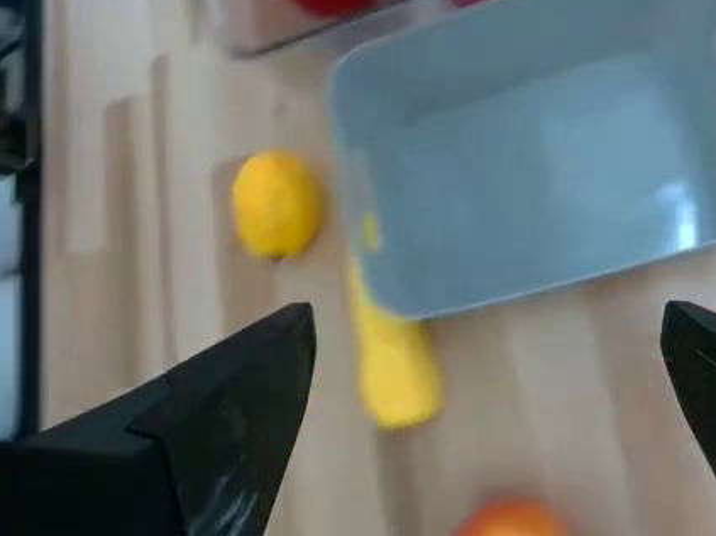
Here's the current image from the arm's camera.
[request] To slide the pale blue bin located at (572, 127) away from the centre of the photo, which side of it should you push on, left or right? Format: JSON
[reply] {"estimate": "left"}
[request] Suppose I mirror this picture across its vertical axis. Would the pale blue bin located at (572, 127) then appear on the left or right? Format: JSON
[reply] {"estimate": "left"}
